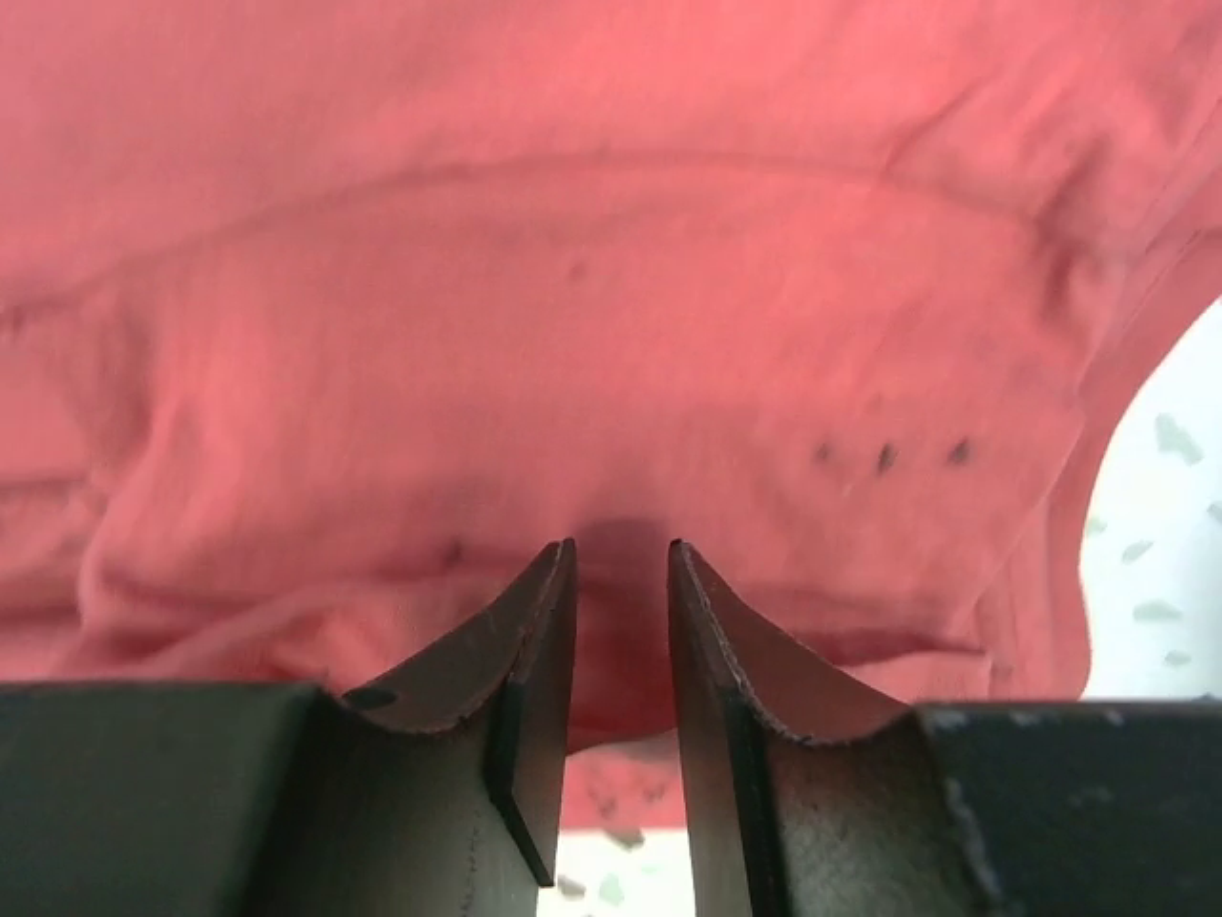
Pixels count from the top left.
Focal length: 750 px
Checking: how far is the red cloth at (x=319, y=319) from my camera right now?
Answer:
5.7 inches.
